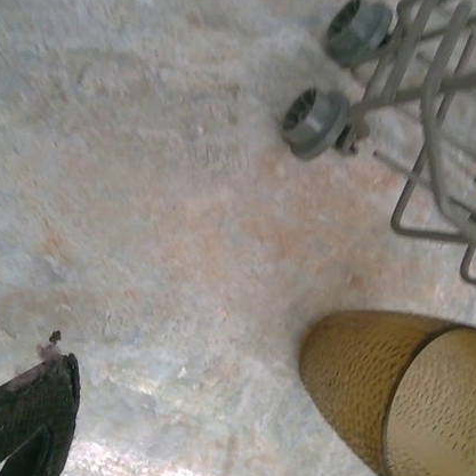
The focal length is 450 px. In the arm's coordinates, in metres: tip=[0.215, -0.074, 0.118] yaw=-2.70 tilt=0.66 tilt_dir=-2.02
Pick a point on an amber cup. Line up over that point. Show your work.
Amber cup: at (401, 405)
Spot straight below the gripper: (153, 283)
Gap right in the picture ~ 0.069 m
Gap up in the picture ~ -0.039 m
Picture right, in the arm's axes = (cos(yaw), sin(yaw)) = (cos(-2.70), sin(-2.70)) = (-0.904, -0.427)
Picture up, in the arm's axes = (-sin(yaw), cos(yaw)) = (0.427, -0.904)
Move = gap right * picture right + gap up * picture up = 0.069 * (-0.904, -0.427) + (-0.039) * (0.427, -0.904) = (-0.079, 0.006) m
Target = tip + move = (0.215, -0.074) + (-0.079, 0.006) = (0.136, -0.068) m
Distance to move = sqrt((-0.079)**2 + 0.006**2) = 0.079 m
Lined up before the move (within 0.02 m)? 0.079 >= 0.02, so no
